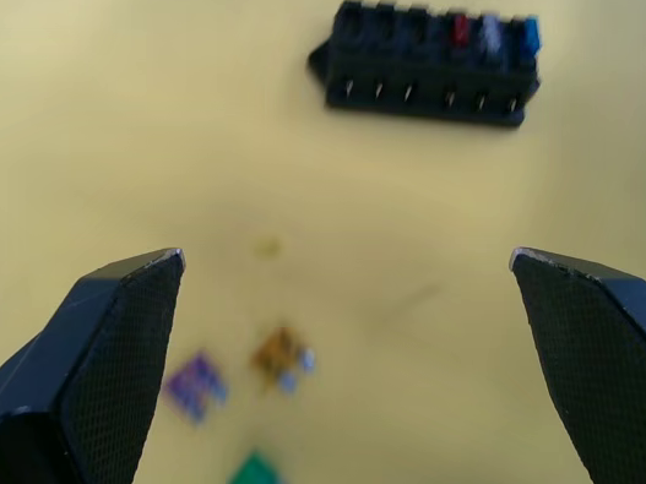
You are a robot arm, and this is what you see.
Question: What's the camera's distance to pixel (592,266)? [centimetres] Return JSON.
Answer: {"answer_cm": 8.2}

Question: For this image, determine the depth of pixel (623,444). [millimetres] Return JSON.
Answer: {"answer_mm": 70}

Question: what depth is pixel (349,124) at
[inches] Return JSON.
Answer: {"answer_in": 9.0}

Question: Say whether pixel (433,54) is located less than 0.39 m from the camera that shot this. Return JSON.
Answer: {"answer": true}

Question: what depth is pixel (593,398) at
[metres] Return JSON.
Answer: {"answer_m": 0.077}

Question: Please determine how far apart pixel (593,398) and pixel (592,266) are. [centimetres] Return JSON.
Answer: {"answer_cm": 2.1}

